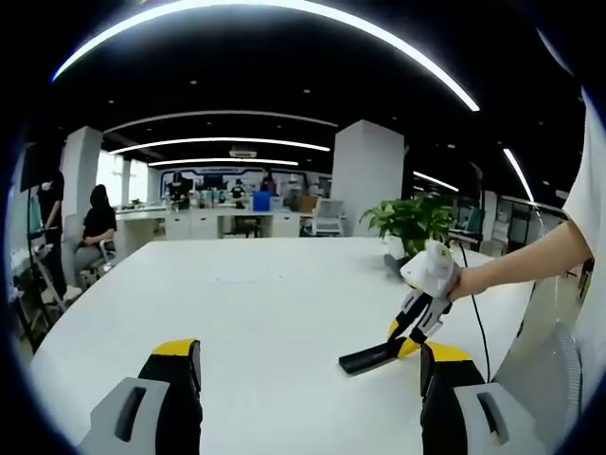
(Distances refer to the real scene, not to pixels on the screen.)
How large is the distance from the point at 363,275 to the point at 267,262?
1.182 feet

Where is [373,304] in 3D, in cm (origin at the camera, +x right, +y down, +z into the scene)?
(15.7, 16.2, 49.2)

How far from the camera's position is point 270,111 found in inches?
115.05

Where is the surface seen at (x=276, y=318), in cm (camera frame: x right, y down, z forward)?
(-8.2, 16.5, 40.8)

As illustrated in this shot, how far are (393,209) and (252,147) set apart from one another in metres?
4.69

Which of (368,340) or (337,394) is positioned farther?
(368,340)

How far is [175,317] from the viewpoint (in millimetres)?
343

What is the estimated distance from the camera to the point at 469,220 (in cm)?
138.1

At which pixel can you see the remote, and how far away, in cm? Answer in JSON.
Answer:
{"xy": [365, 358], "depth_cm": 28.7}

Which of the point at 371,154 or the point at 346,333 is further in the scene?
the point at 371,154

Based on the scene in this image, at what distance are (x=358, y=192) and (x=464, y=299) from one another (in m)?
2.65

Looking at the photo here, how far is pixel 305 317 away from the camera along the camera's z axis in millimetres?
424

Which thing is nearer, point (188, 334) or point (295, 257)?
point (188, 334)

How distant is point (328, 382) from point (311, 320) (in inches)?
6.71

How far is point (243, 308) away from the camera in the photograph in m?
0.43

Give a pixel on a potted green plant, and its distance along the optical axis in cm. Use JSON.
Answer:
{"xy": [412, 220], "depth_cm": 67.9}

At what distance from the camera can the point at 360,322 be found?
413 mm

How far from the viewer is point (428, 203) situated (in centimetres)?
71.7

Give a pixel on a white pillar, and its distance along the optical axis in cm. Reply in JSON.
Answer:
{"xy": [367, 175], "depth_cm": 292.4}

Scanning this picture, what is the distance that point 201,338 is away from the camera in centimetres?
30.3
